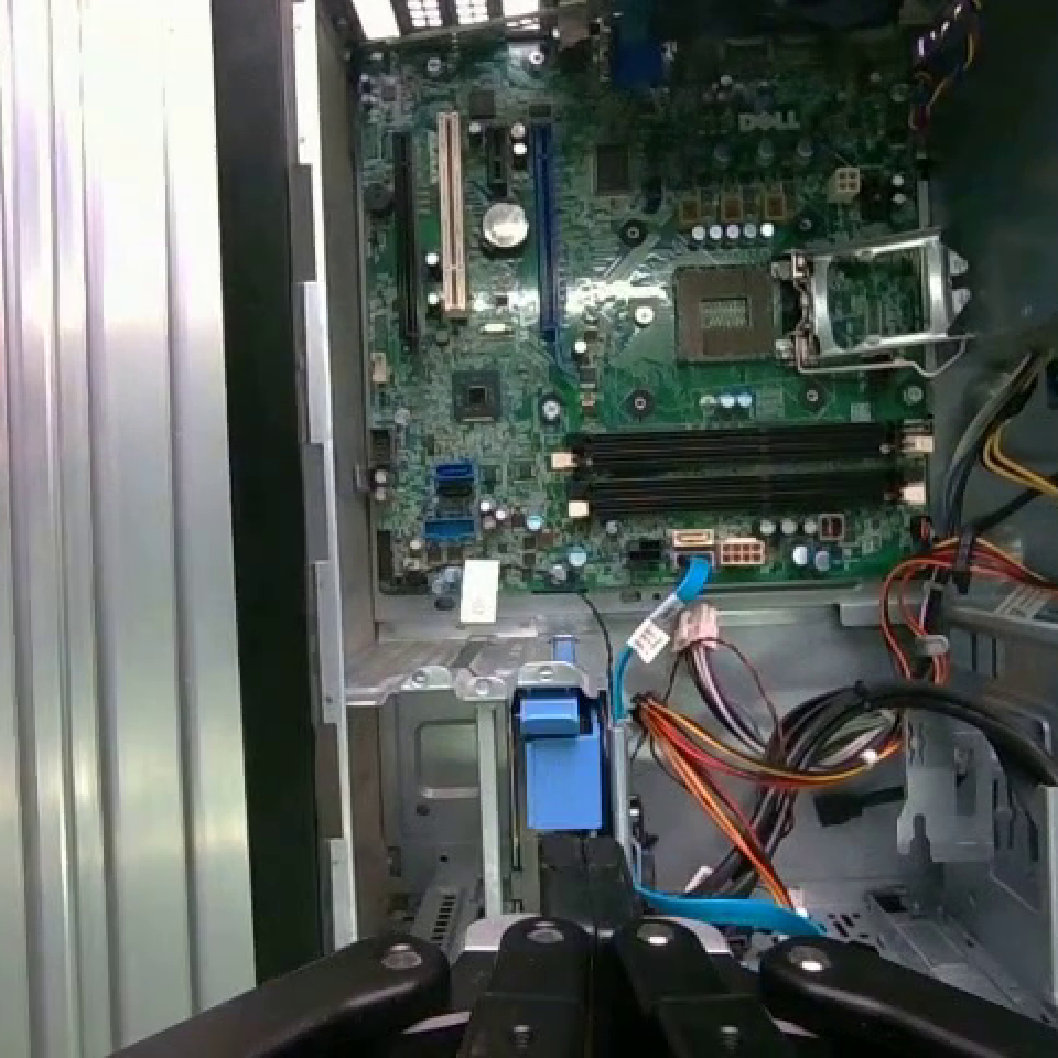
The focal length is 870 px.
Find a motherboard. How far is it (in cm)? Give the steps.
Pixel: (594, 408)
Edge pixels: (638, 70), (652, 588)
Span in the image = sqrt((652 - 638)**2 + (588 - 70)**2) = 518 px
Real span ~ 23.0 cm
Distance = focal length * real span / span in the image = 870 * 23.0 / 518 = 38.6 cm
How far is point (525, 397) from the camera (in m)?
0.390
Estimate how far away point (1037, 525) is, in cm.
39.2
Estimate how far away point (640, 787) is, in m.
0.402
